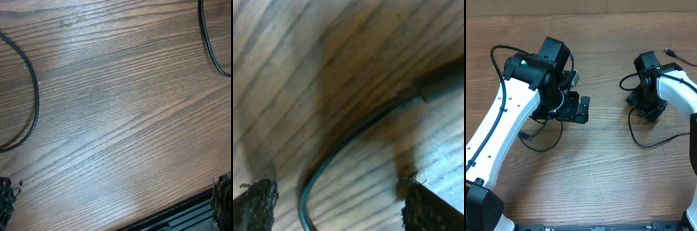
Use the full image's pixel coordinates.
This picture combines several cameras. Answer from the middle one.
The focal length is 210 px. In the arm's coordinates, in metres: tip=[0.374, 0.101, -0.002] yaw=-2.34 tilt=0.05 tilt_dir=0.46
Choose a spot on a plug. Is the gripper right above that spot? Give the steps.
Plug: pixel (461, 67)
Spot straight below the gripper: (343, 183)
Offset right in the image ≈ 0.041 m
Offset up in the image ≈ 0.057 m
Image right, in the arm's axes = (cos(yaw), sin(yaw)) = (cos(-2.34), sin(-2.34)) = (-0.696, -0.718)
Image up, in the arm's axes = (-sin(yaw), cos(yaw)) = (0.718, -0.696)
Move = offset right * image right + offset up * image up = 0.041 * (-0.696, -0.718) + 0.057 * (0.718, -0.696) = (0.012, -0.069) m
New position = tip + move = (0.374, 0.101) + (0.012, -0.069) = (0.386, 0.032) m
Length of the move = sqrt(0.012^2 + (-0.069)^2) = 0.070 m
Lined up (within 0.02 m)? 0.070 >= 0.02, so no
